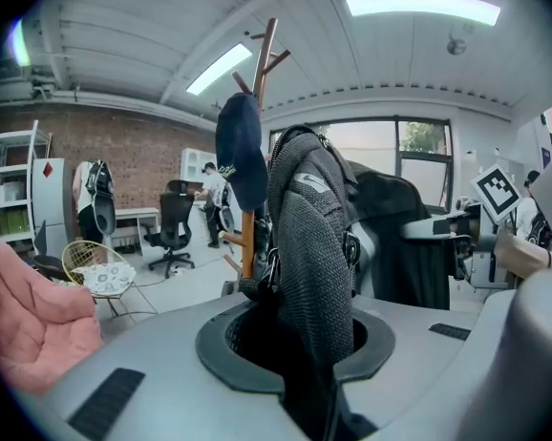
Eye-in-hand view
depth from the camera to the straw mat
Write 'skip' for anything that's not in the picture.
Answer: skip
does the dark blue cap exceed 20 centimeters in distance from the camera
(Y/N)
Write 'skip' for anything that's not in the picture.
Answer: Y
